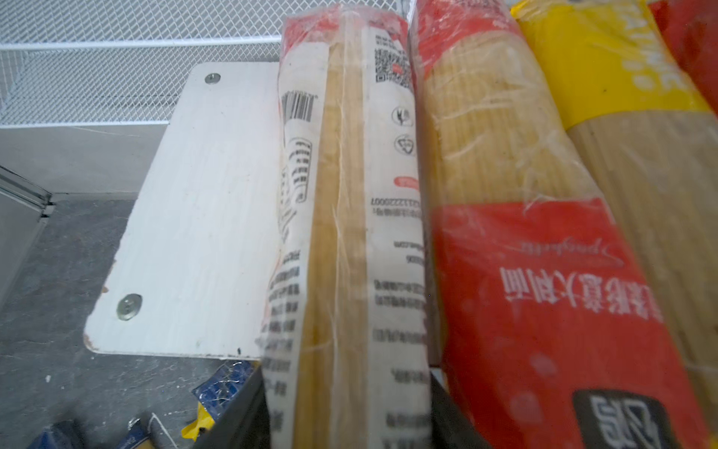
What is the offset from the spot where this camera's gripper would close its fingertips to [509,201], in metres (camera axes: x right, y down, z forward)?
(0.067, -0.059, 0.006)

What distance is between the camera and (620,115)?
0.129m

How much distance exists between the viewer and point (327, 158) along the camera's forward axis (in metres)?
0.095

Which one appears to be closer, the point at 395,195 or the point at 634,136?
the point at 395,195

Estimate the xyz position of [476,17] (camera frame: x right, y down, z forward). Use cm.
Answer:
(8.0, -11.7, 15.2)

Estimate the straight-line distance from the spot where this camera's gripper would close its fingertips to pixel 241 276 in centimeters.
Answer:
6.9

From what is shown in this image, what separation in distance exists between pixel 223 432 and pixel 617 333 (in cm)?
11.8

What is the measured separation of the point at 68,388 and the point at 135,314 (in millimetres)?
509

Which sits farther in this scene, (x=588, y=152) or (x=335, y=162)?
(x=588, y=152)

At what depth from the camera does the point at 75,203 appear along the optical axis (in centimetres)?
56.5

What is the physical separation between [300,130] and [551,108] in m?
0.123

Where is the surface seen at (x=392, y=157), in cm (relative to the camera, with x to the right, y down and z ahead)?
(1.8, -2.3, 9.4)

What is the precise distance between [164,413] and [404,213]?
523 millimetres

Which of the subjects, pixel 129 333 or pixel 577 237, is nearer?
pixel 577 237

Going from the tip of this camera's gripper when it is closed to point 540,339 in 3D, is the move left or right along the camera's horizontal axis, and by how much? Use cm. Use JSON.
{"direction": "right", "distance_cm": 6.4}

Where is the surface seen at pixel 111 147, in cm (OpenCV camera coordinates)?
(-43.1, -13.3, 46.4)

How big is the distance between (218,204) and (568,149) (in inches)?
7.07

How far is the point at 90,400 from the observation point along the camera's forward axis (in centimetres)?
40.8

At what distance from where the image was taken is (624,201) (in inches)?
4.50

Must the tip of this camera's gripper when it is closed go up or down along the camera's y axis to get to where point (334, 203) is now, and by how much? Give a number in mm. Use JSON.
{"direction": "up", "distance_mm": 57}

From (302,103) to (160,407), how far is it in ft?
1.698

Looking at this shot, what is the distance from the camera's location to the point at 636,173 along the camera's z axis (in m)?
0.116

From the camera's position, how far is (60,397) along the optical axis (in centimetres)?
41.2

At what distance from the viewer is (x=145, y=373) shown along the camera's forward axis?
1.386 ft

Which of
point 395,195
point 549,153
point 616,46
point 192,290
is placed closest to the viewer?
point 395,195

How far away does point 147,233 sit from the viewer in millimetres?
143

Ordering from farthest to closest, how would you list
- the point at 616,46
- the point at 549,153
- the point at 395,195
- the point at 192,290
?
the point at 616,46
the point at 192,290
the point at 549,153
the point at 395,195
